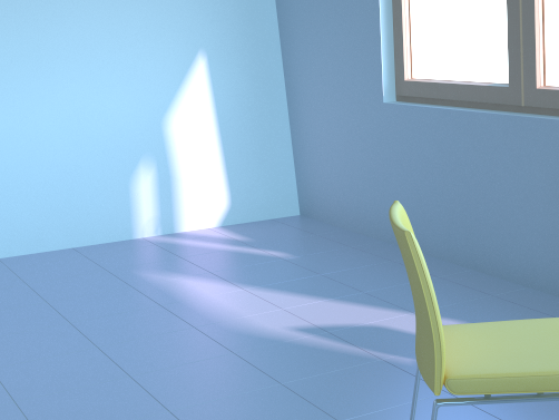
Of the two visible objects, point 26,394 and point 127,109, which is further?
point 127,109

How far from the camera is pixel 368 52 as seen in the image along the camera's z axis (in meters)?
4.94

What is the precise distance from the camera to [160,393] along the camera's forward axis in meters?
3.20

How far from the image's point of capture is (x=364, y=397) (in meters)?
3.10

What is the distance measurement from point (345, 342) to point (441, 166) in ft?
4.18

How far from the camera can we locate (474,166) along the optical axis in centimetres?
434

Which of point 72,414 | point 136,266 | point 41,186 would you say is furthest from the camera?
point 41,186

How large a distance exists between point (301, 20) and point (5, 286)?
219 cm

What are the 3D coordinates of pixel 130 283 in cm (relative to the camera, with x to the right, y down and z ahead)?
(-68, 33, 451)

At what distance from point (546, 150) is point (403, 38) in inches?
43.7

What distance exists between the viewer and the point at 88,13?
5.20m

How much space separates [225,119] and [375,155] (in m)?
1.00

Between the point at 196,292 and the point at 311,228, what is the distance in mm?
1269

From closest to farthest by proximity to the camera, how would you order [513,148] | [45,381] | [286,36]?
[45,381] < [513,148] < [286,36]

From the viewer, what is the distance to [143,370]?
3.41m

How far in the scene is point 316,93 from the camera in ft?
17.9

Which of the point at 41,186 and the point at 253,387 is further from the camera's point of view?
the point at 41,186

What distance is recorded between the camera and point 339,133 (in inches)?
209

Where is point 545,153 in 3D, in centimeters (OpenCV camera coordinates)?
(105, -23, 395)

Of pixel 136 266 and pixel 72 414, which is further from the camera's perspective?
pixel 136 266

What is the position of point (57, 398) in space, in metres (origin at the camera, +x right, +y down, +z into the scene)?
(-0.71, 0.60, 3.20)

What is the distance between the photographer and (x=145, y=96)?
17.6 ft

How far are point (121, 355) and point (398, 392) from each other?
103 cm
